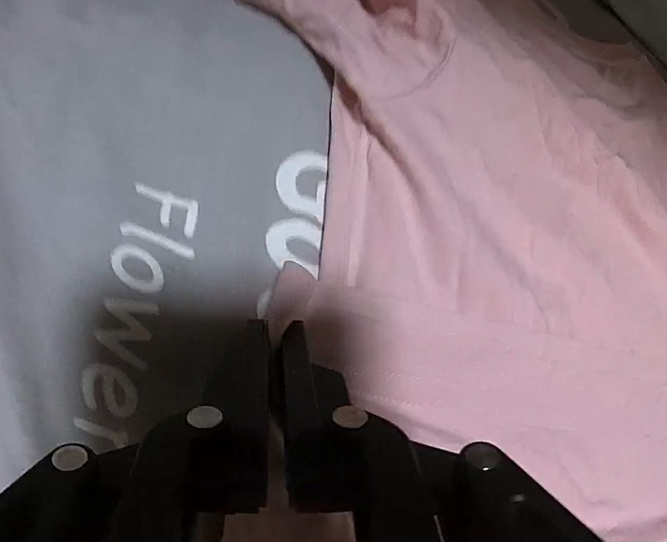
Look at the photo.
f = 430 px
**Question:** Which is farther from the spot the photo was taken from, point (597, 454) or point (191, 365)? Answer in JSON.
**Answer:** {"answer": "point (597, 454)"}

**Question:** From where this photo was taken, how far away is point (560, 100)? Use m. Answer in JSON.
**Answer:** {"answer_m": 0.212}

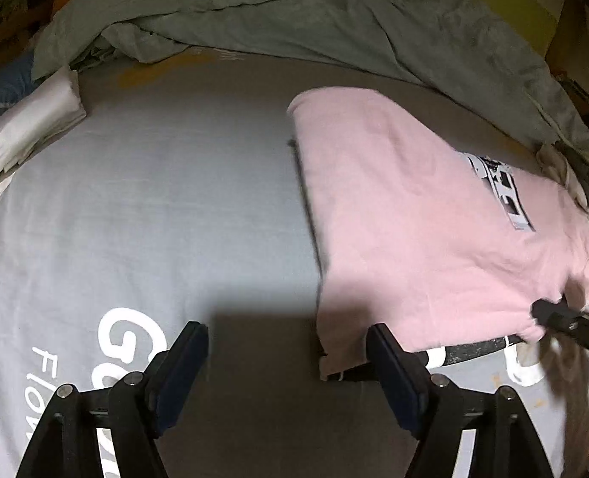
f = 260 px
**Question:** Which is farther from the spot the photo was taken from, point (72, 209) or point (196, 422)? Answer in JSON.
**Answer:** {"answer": "point (72, 209)"}

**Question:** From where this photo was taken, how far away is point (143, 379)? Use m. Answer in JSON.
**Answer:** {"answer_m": 0.064}

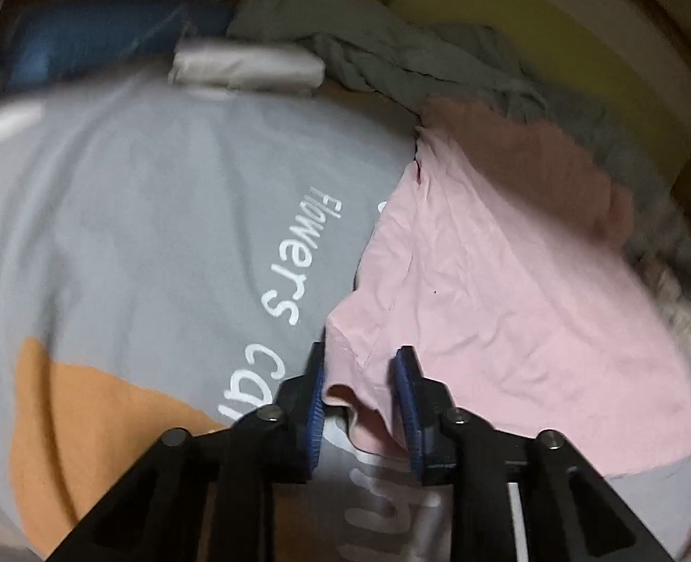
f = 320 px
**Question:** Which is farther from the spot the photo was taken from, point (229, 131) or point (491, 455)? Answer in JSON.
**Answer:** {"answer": "point (229, 131)"}

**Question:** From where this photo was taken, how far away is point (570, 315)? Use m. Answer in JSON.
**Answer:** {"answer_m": 0.196}

